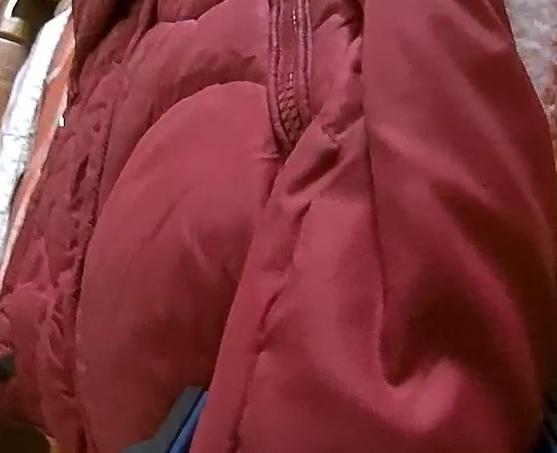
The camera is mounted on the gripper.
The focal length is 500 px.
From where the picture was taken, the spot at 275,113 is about 14.5 centimeters away.
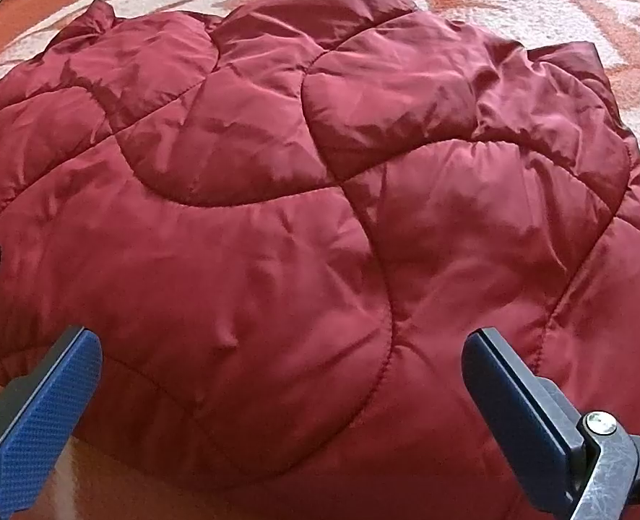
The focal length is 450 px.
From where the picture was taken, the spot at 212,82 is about 21.6 centimeters away.
